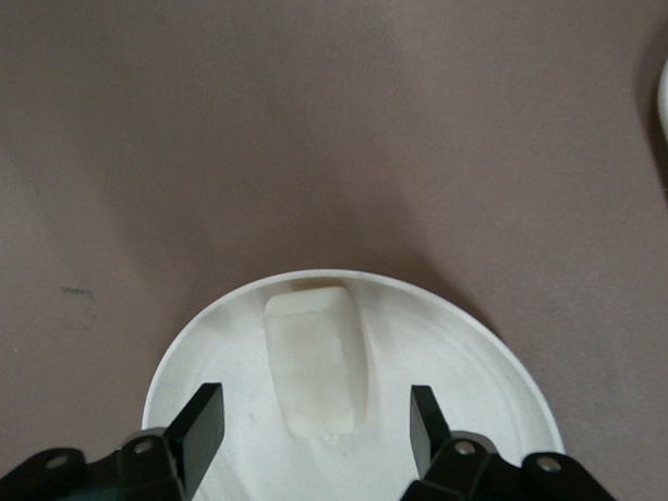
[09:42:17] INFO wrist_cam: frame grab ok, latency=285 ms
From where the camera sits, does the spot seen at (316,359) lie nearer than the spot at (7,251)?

yes

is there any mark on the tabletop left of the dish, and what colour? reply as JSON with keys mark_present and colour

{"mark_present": true, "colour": "dark grey"}

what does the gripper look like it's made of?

The gripper looks like black plastic or metal, with metal screws.

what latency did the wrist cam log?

The wrist cam logged a latency of 285 ms.

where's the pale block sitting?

on the round white dish

